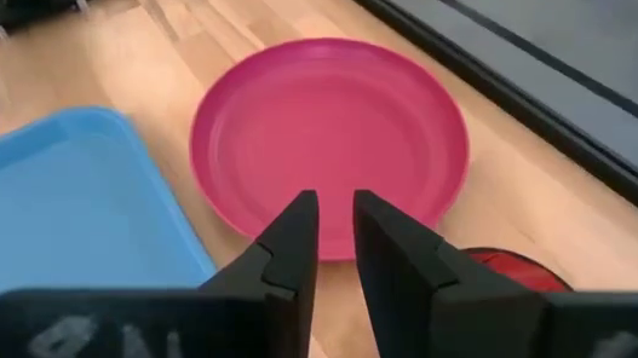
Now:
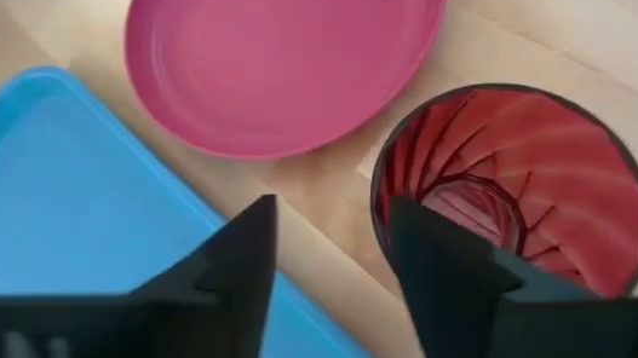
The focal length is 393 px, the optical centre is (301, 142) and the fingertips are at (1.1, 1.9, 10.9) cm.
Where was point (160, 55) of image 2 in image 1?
[217, 135]
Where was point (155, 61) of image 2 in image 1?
[212, 138]
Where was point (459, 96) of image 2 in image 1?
[477, 254]
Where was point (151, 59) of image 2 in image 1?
[210, 137]
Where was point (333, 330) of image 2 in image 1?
out of view
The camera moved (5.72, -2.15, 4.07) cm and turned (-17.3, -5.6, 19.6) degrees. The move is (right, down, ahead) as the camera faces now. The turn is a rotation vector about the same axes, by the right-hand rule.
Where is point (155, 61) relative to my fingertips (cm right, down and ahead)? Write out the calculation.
In image 1: (212, 138)
Lens distortion: small
Without the rotation = (212, 138) rotated by (17.3, 5.6, -19.6) degrees = (232, 44)
Shift in x = 232 − 155 = 77 px
Pixels from centre = 232 − 301 = -69 px
Depth = (focal length × move right − pixels from centre × move ahead) / shift = (393 × 5.72 − (-69) × 4.07) / 77 = (2247.96 − (-280.83)) / 77 = 2528.79 / 77 = 32.8 cm
Right of the camera = (x − centre x) × depth / focal length = (155 − 301) × 32.8 / 393 = -12.2 cm
Down from the camera = (y − centre y) × depth / focal length = (61 − 142) × 32.8 / 393 = -6.8 cm
From the fingertips = (right, down, depth) − fingertips = (-12.2, -6.8, 32.8) − (1.1, 1.9, 10.9) = (-13.3, -8.7, 21.9) cm
Would the fingertips close on that exact spot? no
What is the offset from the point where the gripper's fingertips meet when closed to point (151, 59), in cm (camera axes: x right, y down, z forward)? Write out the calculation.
In image 1: (210, 137)
Lens distortion: small
Without the rotation = (210, 137) rotated by (17.3, 5.6, -19.6) degrees = (230, 43)
Shift in x = 230 − 151 = 79 px
Pixels from centre = 230 − 301 = -71 px
Depth = (focal length × move right − pixels from centre × move ahead) / shift = (393 × 5.72 − (-71) × 4.07) / 79 = (2247.96 − (-288.97)) / 79 = 2536.93 / 79 = 32.1 cm
Right of the camera = (x − centre x) × depth / focal length = (151 − 301) × 32.1 / 393 = -12.3 cm
Down from the camera = (y − centre y) × depth / focal length = (59 − 142) × 32.1 / 393 = -6.8 cm
From the fingertips = (right, down, depth) − fingertips = (-12.3, -6.8, 32.1) − (1.1, 1.9, 10.9) = (-13.4, -8.7, 21.2) cm
Would the fingertips close on that exact spot? no
